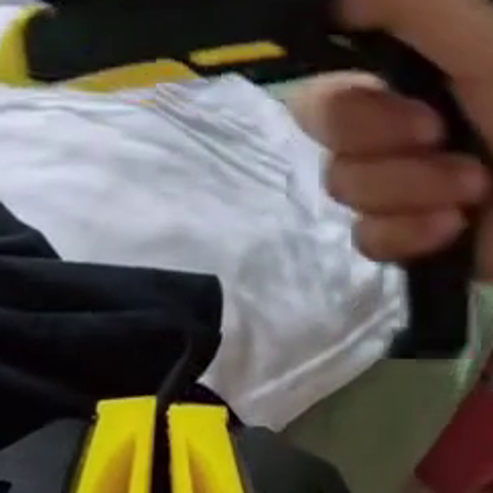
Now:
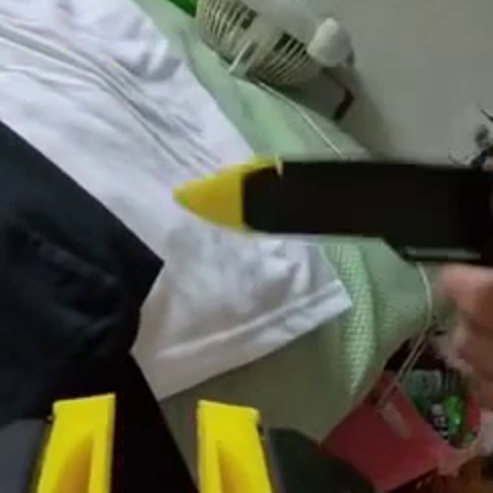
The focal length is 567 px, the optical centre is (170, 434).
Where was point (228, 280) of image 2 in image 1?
[314, 298]
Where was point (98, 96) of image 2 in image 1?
[142, 118]
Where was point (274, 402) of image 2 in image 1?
[374, 411]
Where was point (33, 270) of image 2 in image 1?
[95, 338]
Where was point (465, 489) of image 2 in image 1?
out of view
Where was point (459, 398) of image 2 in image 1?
out of view
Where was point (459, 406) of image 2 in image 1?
out of view
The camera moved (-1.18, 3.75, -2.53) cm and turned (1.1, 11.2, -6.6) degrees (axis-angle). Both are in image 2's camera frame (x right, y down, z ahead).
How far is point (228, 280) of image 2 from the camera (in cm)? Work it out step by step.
Same point in image 1: (314, 298)
Lens distortion: too large to triangulate
Estimated depth ≈ 41.5 cm
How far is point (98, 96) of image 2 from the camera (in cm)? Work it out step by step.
Same point in image 1: (142, 118)
Lens distortion: too large to triangulate
Estimated depth ≈ 40.8 cm
